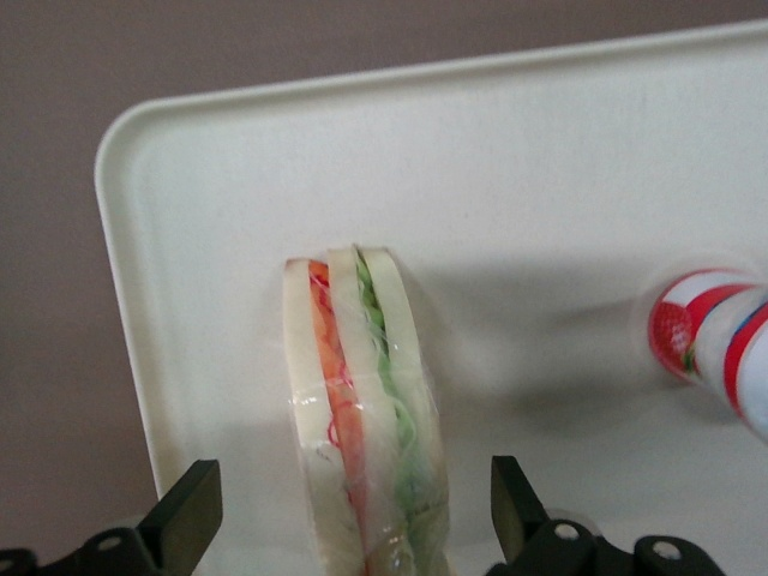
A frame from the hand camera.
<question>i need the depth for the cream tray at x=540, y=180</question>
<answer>19.6 centimeters</answer>
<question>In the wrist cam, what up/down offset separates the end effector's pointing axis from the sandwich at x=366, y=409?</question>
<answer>up: 2.1 centimeters</answer>
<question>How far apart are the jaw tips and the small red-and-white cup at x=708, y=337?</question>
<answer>13.1 centimeters</answer>
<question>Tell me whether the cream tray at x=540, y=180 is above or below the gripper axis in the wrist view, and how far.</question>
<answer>up: 9.4 centimeters</answer>
